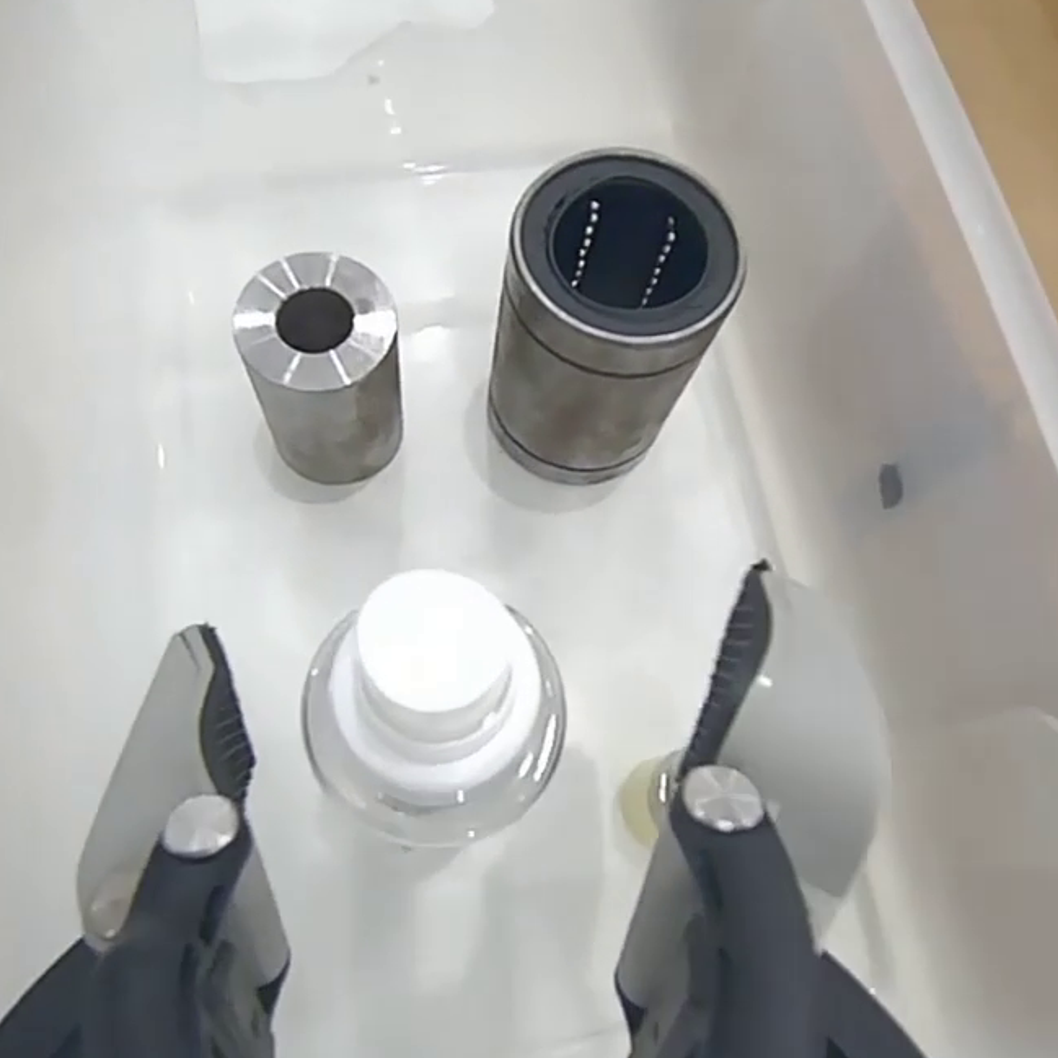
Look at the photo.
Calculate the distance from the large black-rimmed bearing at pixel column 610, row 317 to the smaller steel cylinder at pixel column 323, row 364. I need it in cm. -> approx. 6.5 cm
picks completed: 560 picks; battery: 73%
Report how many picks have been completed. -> 560 picks have been completed.
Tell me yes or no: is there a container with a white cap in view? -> Yes, a clear one.
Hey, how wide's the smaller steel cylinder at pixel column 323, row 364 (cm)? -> approx. 3.5 cm
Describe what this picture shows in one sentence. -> An open two-fingered gripper reaches into a white tray holding a clear bottle with a white cap, two hollow metal cylinders and a small yellowish item partly hidden by a finger.
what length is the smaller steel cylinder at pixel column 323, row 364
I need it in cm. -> approx. 5.9 cm
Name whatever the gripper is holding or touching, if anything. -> Nothing is gripped.
